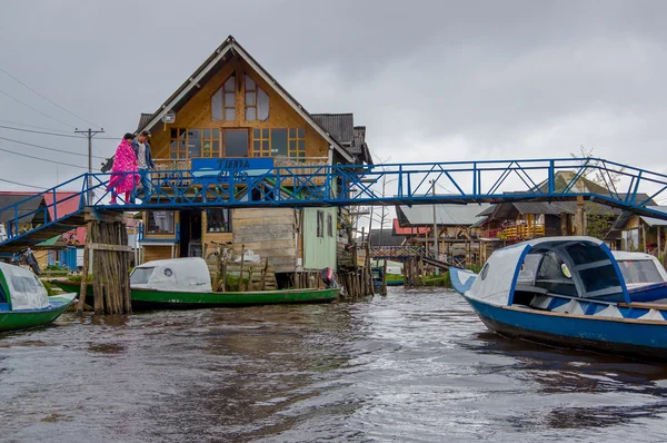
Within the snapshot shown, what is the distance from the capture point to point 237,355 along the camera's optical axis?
42.4 feet

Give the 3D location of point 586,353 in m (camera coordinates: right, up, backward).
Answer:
(4.29, -2.24, -12.55)

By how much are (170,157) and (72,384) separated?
24426 mm

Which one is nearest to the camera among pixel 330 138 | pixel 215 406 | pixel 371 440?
pixel 371 440

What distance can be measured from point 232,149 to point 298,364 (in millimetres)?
22614

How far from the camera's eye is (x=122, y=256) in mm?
23359

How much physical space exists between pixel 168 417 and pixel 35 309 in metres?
10.3

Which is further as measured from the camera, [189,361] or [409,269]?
[409,269]

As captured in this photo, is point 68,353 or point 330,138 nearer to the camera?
point 68,353

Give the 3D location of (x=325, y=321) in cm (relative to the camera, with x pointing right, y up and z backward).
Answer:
(-24, -282, -2095)

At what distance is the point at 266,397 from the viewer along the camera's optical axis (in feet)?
29.2

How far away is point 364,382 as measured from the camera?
1005cm

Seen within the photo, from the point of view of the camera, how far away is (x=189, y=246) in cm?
3481

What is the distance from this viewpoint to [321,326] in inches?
748

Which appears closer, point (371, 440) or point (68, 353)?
point (371, 440)

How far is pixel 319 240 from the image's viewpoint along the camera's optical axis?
3488 cm

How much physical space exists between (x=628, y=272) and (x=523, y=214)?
46965mm

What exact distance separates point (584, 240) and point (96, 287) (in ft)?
48.0

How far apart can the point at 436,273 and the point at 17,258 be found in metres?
46.4

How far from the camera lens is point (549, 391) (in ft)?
30.6

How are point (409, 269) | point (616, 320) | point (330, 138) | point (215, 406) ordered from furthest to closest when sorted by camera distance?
point (409, 269) → point (330, 138) → point (616, 320) → point (215, 406)

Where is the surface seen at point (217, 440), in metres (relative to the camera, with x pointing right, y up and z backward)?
(-1.09, -2.04, -6.93)

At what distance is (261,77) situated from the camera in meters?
31.7
